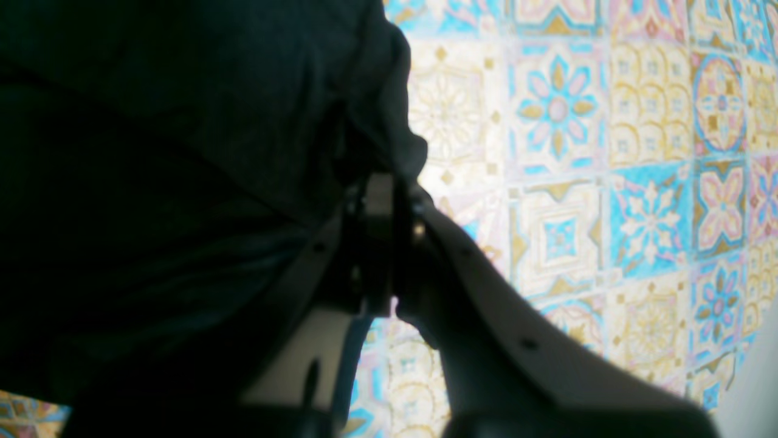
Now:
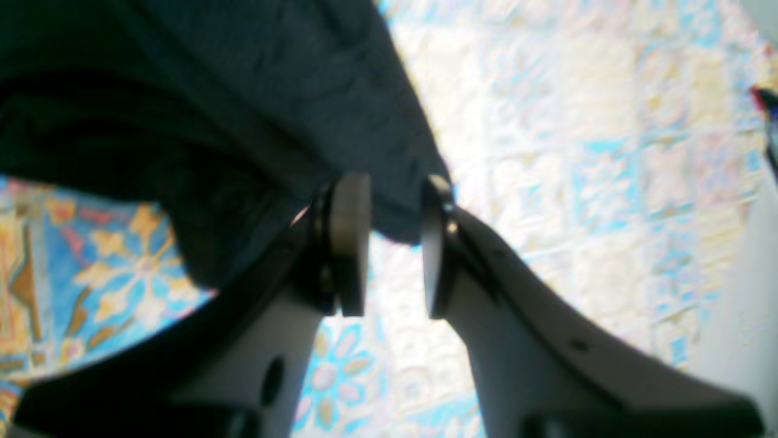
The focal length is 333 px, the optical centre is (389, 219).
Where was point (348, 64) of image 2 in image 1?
[349, 85]
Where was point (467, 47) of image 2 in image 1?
[493, 58]
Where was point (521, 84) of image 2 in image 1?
[556, 102]
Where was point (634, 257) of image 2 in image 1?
[677, 301]
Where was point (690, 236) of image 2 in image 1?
[743, 275]
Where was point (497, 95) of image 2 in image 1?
[527, 116]
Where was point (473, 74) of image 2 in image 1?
[499, 91]
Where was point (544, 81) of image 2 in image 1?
[584, 98]
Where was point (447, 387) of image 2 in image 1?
out of view
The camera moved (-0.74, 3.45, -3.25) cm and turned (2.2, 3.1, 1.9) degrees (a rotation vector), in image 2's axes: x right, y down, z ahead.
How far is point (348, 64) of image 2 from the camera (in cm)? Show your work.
In image 1: (349, 85)
Lens distortion: small
With the camera's turn undone = (349, 85) rotated by (-2.2, -3.1, -1.9) degrees = (327, 100)
Shift in y = 100 - 64 = 36 px
Pixels from centre = 100 - 219 = -119 px
Depth = (focal length · move down - pixels from centre · move ahead) / shift = (333 · 3.45 - (-119) · (-3.25)) / 36 = (1148.85 - 386.75) / 36 = 762.1 / 36 = 21.2 cm
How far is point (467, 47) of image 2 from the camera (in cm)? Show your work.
In image 1: (493, 58)
Lens distortion: small
With the camera's turn undone = (493, 58) rotated by (-2.2, -3.1, -1.9) degrees = (467, 73)
Shift in y = 73 - 47 = 26 px
Pixels from centre = 73 - 219 = -146 px
Depth = (focal length · move down - pixels from centre · move ahead) / shift = (333 · 3.45 - (-146) · (-3.25)) / 26 = (1148.85 - 474.5) / 26 = 674.35 / 26 = 25.9 cm
